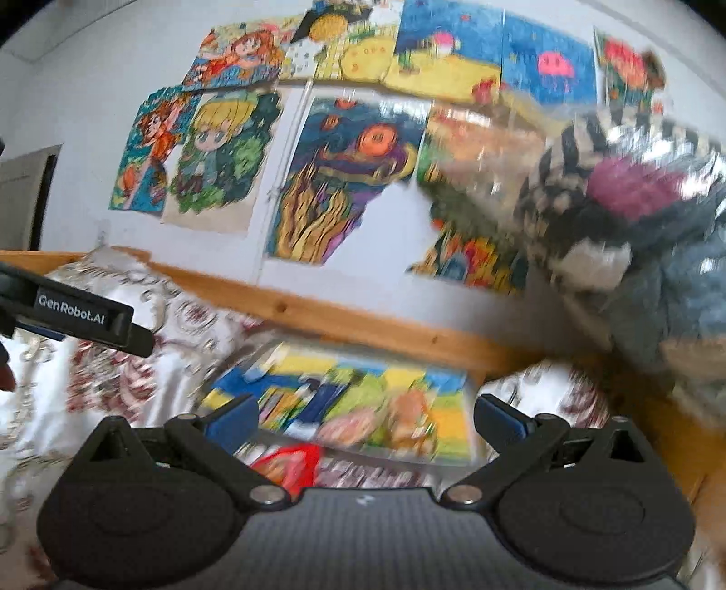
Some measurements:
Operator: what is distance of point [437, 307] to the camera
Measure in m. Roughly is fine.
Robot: 0.64
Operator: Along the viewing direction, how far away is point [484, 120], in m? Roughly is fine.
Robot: 0.59
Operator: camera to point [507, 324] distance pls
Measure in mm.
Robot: 622
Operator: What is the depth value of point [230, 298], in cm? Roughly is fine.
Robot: 61
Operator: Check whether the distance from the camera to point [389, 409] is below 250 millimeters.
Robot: no
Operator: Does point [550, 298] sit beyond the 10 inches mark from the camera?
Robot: yes
